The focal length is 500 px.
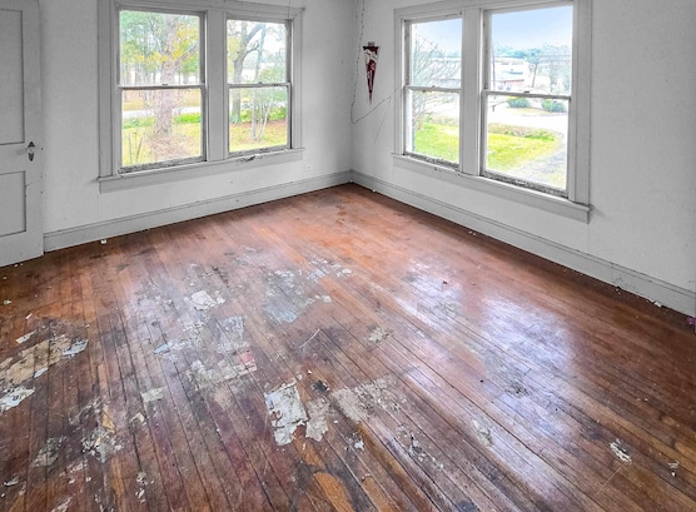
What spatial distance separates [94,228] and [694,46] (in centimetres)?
508

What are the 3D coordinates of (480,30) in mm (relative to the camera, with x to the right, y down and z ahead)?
(1268, -2163, 4794)

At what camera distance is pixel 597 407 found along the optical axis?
8.16ft

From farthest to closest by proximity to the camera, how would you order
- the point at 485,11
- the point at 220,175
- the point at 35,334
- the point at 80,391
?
the point at 220,175
the point at 485,11
the point at 35,334
the point at 80,391

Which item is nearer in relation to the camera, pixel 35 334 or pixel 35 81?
pixel 35 334

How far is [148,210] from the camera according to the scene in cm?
529

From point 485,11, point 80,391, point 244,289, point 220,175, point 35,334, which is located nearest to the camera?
point 80,391

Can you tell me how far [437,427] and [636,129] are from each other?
105 inches

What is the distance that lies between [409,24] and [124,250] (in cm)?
401

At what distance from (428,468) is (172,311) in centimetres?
219

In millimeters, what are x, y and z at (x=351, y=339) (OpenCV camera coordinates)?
(20, 526, 3166)

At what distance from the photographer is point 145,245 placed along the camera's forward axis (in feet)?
15.8

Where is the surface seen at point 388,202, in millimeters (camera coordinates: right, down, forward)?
(510, -675, 6289)

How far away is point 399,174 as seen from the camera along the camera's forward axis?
625 centimetres

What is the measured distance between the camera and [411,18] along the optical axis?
569 cm

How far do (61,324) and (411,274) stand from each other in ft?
8.43

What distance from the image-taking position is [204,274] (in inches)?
164

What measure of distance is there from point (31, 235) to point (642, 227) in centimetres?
497

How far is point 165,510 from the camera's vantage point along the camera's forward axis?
1898mm

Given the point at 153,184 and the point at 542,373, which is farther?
the point at 153,184

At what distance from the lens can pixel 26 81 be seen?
4090 millimetres

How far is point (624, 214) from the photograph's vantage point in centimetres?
375
